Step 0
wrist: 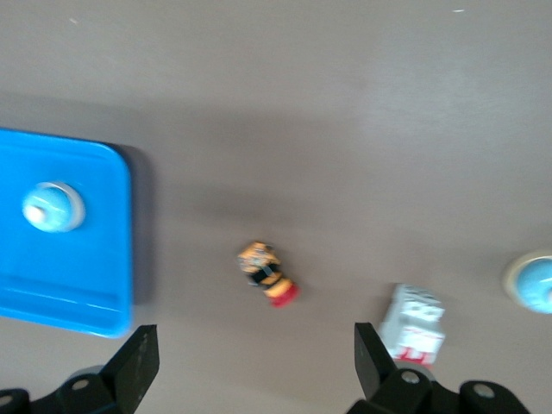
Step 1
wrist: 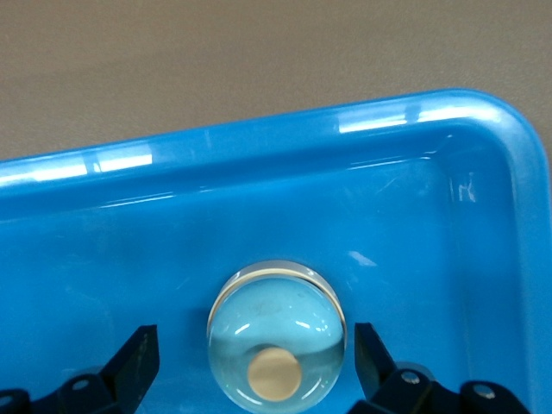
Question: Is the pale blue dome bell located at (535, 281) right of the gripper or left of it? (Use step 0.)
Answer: right

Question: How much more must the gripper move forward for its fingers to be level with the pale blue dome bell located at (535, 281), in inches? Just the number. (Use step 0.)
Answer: 6.8

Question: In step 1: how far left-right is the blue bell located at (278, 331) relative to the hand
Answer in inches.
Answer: right by 0.4

